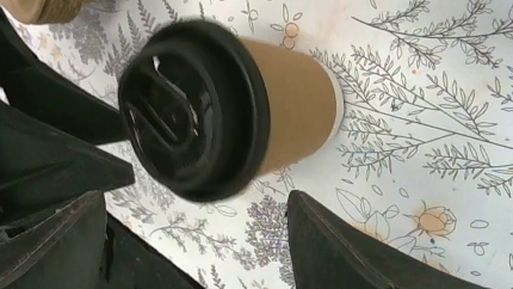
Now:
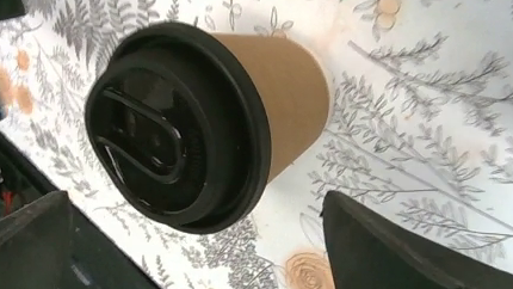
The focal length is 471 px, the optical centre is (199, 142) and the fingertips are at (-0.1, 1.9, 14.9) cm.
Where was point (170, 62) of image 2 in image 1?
[187, 45]
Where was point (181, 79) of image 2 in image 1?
[196, 57]
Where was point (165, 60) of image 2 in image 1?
[183, 44]
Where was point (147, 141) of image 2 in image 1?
[166, 117]
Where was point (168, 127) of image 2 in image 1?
[184, 100]
